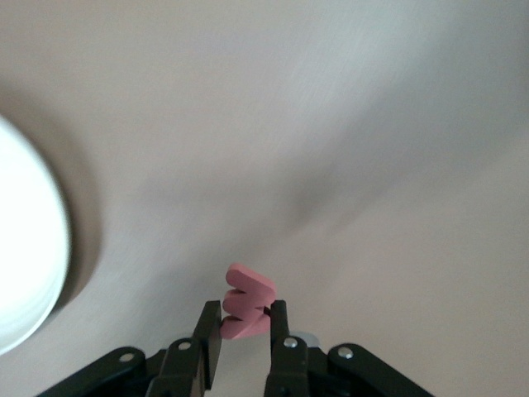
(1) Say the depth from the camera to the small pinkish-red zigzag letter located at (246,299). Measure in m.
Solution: approx. 0.151 metres
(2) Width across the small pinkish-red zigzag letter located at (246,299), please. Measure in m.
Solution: approx. 0.022 metres
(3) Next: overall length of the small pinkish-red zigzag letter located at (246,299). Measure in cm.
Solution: approx. 3.3 centimetres
